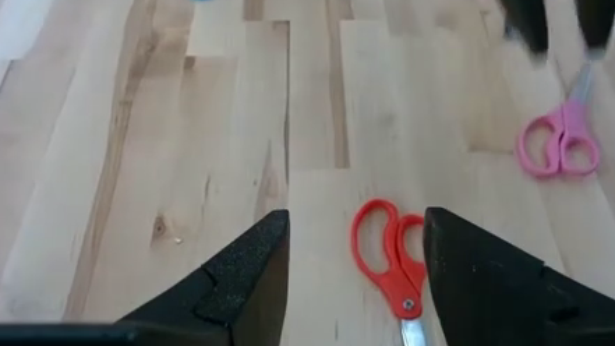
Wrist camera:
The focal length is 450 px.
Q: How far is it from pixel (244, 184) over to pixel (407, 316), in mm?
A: 135
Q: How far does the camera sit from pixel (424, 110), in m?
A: 0.347
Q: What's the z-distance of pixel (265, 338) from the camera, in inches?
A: 3.1
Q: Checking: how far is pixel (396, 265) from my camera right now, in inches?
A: 11.0
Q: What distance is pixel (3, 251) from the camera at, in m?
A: 0.288
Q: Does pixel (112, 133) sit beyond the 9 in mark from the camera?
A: yes
